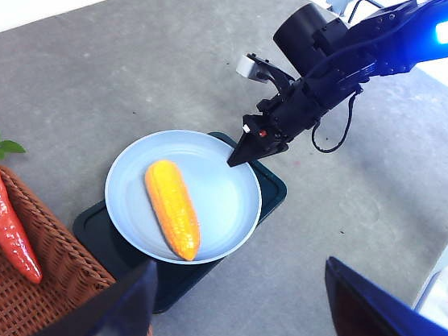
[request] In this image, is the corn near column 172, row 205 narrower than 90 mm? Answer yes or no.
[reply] Yes
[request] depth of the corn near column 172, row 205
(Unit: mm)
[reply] About 471 mm
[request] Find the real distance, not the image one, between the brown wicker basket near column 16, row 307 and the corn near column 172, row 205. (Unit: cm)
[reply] About 19.9 cm
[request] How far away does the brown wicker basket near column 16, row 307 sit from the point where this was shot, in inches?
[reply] About 15.3 in
